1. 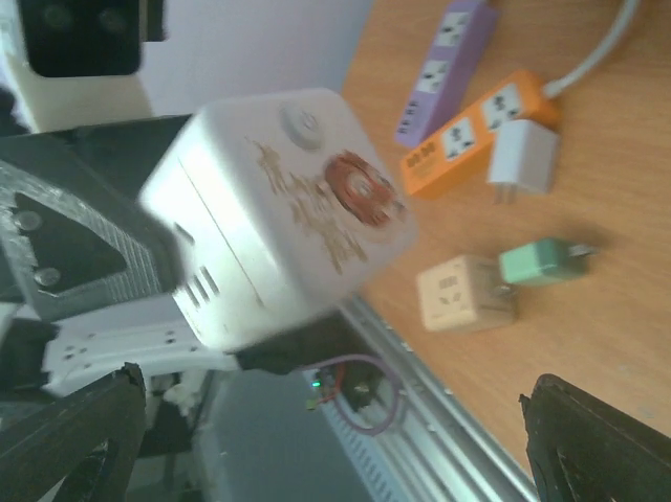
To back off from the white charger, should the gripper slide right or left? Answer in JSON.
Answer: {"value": "left"}
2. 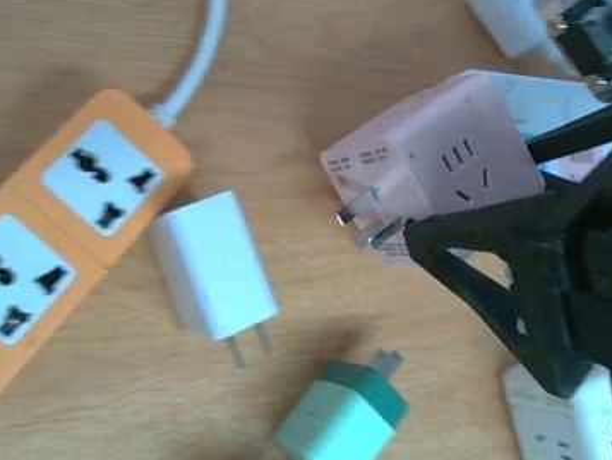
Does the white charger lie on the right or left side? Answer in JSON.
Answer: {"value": "left"}
